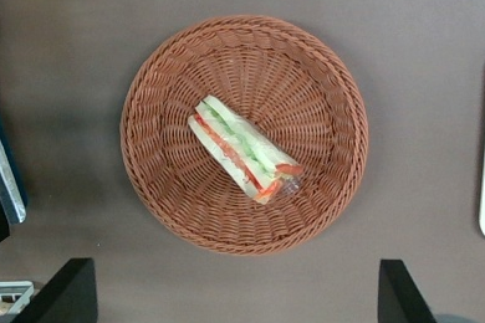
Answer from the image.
Which would use up less space in a suitcase: the round reddish-brown basket at (x=163, y=181) or the sandwich? Answer: The sandwich
For a close-range photo scan at the same distance, which of the sandwich or the round reddish-brown basket at (x=163, y=181) would take more shots to cover completely? Answer: The round reddish-brown basket
Placing a thin print of this photo face down on a lightbox and looking down through the paper, which side would the round reddish-brown basket at (x=163, y=181) appear on: right or left? Answer: Right
If the robot turns its camera a little to the right, does the round reddish-brown basket at (x=163, y=181) move toward the middle of the view? Answer: No
